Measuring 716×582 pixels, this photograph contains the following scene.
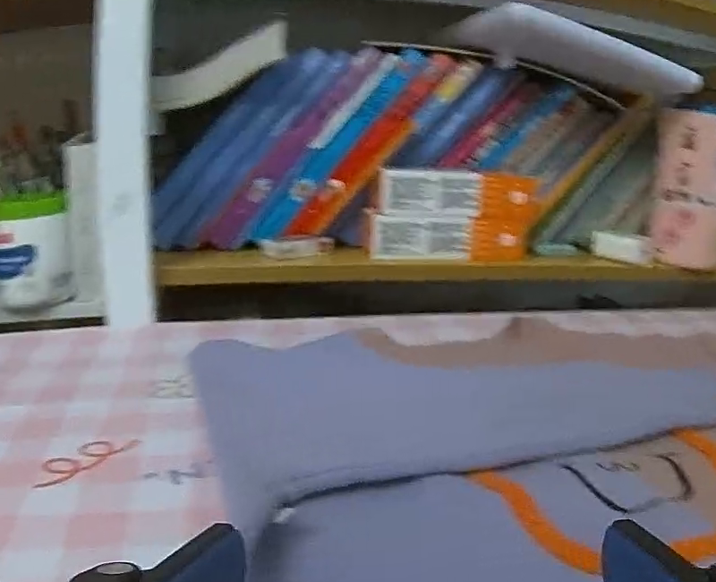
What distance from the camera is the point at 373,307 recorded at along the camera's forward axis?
2.040 ft

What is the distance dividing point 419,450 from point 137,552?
5.25 inches

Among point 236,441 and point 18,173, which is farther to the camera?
point 18,173

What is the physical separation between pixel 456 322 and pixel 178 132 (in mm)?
310

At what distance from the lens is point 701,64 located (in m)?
0.759

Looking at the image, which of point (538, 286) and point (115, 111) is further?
point (538, 286)

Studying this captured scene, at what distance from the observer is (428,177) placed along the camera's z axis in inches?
22.61

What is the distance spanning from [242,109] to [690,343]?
0.430 meters

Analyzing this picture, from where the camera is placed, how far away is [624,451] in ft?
1.008

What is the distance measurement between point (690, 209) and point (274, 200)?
0.406m

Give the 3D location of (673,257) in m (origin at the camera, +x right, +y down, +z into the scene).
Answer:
(0.317, -0.040, 0.626)

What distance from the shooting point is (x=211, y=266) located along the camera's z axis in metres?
0.551

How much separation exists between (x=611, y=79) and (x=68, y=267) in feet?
1.770

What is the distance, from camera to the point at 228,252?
603mm

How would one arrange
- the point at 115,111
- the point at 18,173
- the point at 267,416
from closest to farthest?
the point at 267,416, the point at 115,111, the point at 18,173

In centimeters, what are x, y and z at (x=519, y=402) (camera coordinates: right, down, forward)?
(8.8, 6.0, 35.4)

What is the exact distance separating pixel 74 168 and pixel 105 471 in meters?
0.347

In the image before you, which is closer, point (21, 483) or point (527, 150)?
point (21, 483)

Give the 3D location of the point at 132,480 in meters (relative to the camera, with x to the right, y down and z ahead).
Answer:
(-0.106, 0.085, 0.290)

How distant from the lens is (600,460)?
0.297 metres

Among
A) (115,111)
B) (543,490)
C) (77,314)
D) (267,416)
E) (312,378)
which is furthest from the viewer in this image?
(77,314)

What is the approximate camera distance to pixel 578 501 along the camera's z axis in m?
0.260

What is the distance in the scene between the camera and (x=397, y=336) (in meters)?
0.501
